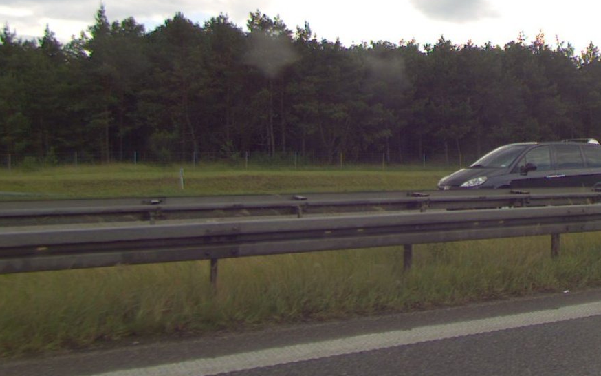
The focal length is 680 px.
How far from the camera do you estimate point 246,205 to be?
10001 mm

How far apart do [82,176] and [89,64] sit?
19775 mm

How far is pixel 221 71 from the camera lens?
53.7 metres

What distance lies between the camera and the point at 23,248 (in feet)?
18.4

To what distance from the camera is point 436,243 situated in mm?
8052

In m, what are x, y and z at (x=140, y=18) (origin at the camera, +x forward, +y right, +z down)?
(64.03, -14.12, -14.79)

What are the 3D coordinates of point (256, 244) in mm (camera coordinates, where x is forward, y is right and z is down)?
(6175, -362, 466)

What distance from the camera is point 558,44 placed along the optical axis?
64270 millimetres

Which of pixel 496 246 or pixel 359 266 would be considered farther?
pixel 496 246

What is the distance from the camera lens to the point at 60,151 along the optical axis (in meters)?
56.5

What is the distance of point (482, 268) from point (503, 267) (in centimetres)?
21

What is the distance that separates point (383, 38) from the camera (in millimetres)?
56877

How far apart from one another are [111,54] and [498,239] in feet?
174

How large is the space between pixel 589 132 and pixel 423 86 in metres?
17.7

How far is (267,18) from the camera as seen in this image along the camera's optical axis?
52.2 m

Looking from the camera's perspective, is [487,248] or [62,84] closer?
[487,248]

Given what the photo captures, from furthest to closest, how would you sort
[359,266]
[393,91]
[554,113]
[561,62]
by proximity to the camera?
[561,62] > [554,113] > [393,91] > [359,266]

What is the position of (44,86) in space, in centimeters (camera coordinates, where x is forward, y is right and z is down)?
(5361, -1836, -730)

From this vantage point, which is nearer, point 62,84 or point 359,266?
point 359,266

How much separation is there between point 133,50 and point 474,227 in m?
54.4

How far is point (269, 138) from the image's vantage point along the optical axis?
178ft

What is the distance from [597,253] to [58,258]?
5612 millimetres

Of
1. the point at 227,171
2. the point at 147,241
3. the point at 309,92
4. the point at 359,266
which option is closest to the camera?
the point at 147,241
